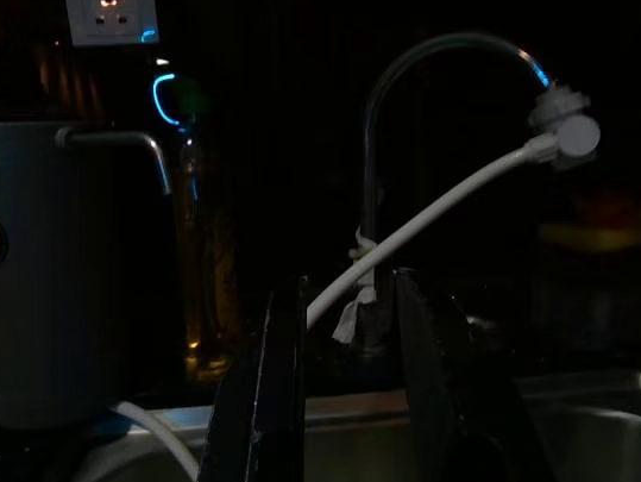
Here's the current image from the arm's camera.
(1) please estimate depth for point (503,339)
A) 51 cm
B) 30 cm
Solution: A
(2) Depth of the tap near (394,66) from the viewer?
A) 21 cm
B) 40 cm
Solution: B
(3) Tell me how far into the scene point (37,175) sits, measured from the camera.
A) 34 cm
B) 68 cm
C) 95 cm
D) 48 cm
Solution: A
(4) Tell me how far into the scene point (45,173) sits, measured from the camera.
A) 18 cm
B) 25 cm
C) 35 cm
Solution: C
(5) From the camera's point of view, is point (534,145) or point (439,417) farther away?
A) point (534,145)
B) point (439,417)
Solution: A
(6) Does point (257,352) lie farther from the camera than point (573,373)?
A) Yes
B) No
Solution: B
